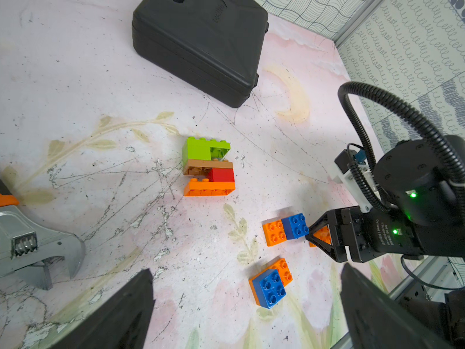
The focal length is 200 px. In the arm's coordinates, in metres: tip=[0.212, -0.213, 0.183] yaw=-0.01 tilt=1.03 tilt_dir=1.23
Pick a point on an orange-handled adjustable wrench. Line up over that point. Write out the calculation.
Orange-handled adjustable wrench: at (33, 250)
Going straight down, the gripper lands at: (178, 278)
Offset right in the image: about -0.131 m
Offset up in the image: about 0.022 m
Image right, in the arm's axes = (cos(yaw), sin(yaw)) = (cos(-0.01), sin(-0.01)) = (1.000, -0.010)
Image up, in the arm's axes = (-sin(yaw), cos(yaw)) = (0.010, 1.000)
Move = offset right * image right + offset up * image up = -0.131 * (1.000, -0.010) + 0.022 * (0.010, 1.000) = (-0.131, 0.023) m
Target = tip + move = (0.212, -0.213) + (-0.131, 0.023) = (0.081, -0.190) m
Length of the move = sqrt((-0.131)^2 + 0.023^2) = 0.133 m
Lined up to begin with (within 0.02 m)? 0.133 >= 0.02, so no
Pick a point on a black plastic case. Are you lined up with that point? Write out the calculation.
Black plastic case: at (200, 45)
Going straight down, the gripper lands at: (178, 278)
Offset right in the image: about -0.029 m (as if seen from straight overhead; perspective puts the point's pixel right of the landing spot)
Offset up in the image: about 0.282 m
Image right, in the arm's axes = (cos(yaw), sin(yaw)) = (cos(-0.01), sin(-0.01)) = (1.000, -0.010)
Image up, in the arm's axes = (-sin(yaw), cos(yaw)) = (0.010, 1.000)
Move = offset right * image right + offset up * image up = -0.029 * (1.000, -0.010) + 0.282 * (0.010, 1.000) = (-0.026, 0.282) m
Target = tip + move = (0.212, -0.213) + (-0.026, 0.282) = (0.186, 0.069) m
Length of the move = sqrt((-0.026)^2 + 0.282^2) = 0.283 m
Lined up (within 0.02 m)? 0.283 >= 0.02, so no
